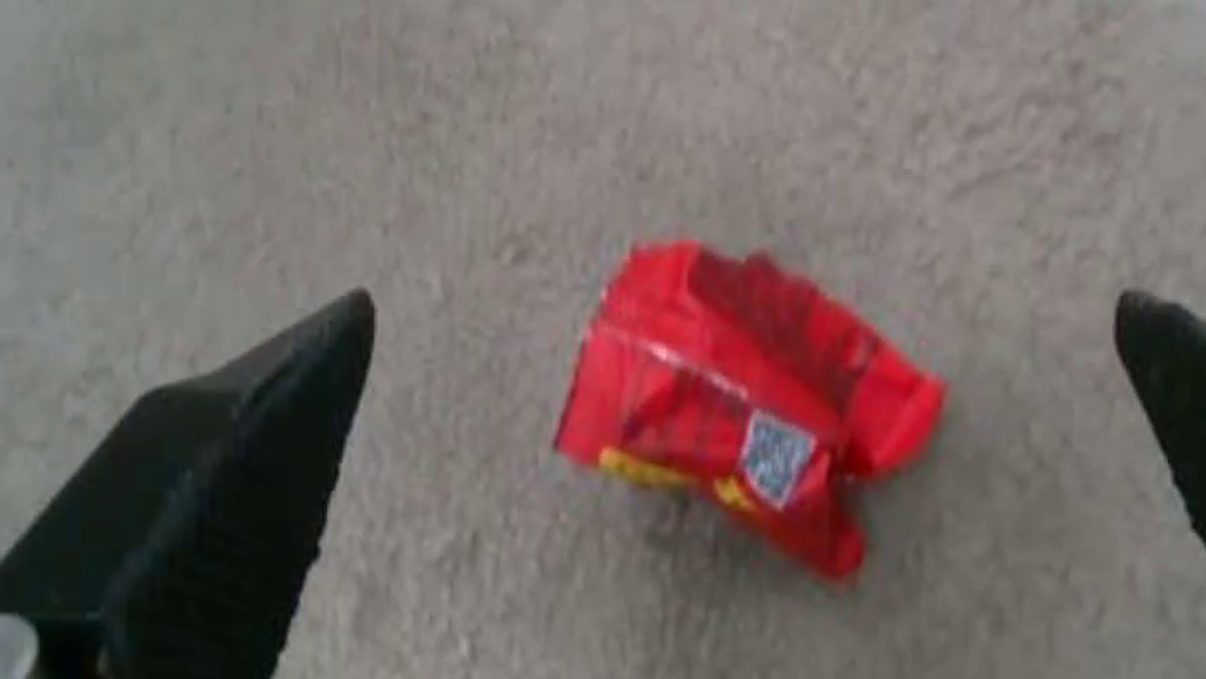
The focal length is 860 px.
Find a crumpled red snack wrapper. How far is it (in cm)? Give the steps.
Position in the image: (737, 406)
Opposite edges: (590, 321), (900, 466)
Apparent size = sqrt((900 - 590)^2 + (466 - 321)^2) = 342 px
Real size ≈ 7.1 cm
Depth = focal length * real size / apparent size = 860 * 7.1 / 342 = 17.9 cm
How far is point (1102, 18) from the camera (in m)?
0.227
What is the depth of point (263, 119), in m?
0.237
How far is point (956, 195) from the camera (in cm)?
21.4
